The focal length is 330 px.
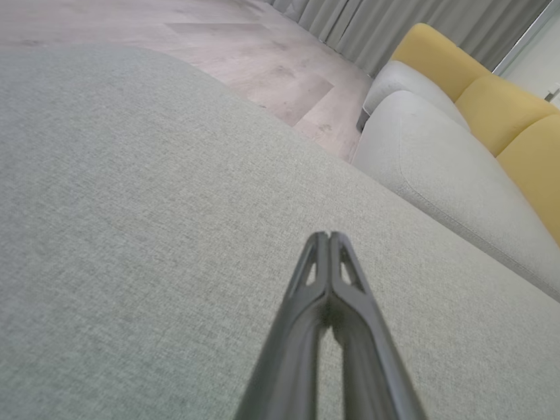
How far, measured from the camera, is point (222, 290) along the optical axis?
0.594ft

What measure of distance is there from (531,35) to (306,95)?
7.964ft

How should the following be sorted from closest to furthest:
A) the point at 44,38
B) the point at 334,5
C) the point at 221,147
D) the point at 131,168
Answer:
the point at 131,168, the point at 221,147, the point at 44,38, the point at 334,5

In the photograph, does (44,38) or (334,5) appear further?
(334,5)

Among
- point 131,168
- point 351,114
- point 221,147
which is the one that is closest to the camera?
point 131,168

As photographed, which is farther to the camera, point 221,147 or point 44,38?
point 44,38

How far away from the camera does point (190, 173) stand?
243 millimetres

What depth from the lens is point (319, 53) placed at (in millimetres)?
2796

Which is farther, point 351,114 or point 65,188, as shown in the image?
point 351,114

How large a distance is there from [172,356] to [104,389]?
27 millimetres

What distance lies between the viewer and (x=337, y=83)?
92.02 inches

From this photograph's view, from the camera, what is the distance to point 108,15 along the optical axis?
129.4cm

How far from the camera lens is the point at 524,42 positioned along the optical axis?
2680mm

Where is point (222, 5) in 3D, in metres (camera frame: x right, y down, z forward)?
(-0.383, -1.370, 2.272)

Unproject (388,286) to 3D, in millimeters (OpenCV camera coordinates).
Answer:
(83, 59, 242)

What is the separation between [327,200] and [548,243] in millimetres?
712

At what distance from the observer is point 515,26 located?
2775mm

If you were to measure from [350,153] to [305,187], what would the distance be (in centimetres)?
125.2

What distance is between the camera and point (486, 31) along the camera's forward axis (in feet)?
9.405

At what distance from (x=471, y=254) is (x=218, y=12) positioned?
2.237 meters

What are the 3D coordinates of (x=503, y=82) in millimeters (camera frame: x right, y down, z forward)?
(1425, -825, 1931)

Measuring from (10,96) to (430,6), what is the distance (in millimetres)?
3634

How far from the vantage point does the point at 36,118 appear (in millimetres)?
223
